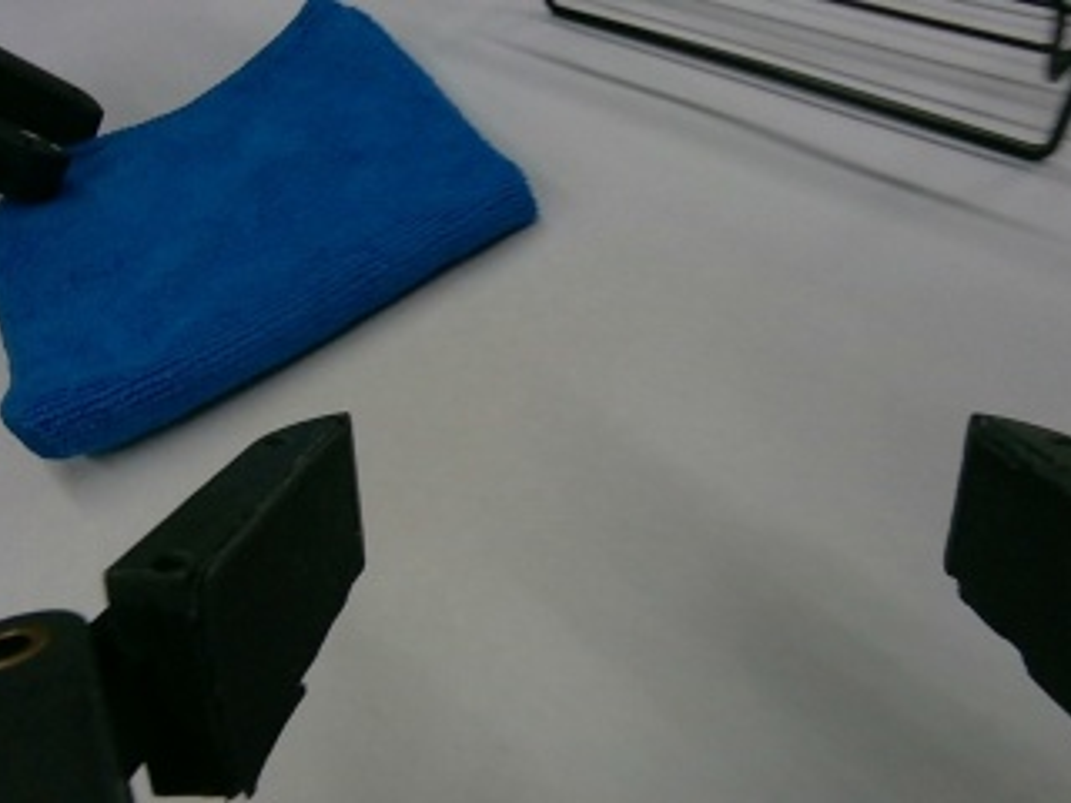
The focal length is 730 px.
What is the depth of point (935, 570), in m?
0.146
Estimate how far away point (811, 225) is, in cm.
20.6
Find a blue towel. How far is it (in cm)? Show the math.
Pixel: (256, 215)
Edges: (7, 351), (444, 97)
Apparent size = sqrt((444 - 7)**2 + (351 - 97)**2) = 505 px
True size ~ 15.8 cm
Depth = focal length * true size / apparent size = 730 * 15.8 / 505 = 22.8 cm
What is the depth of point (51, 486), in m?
0.202
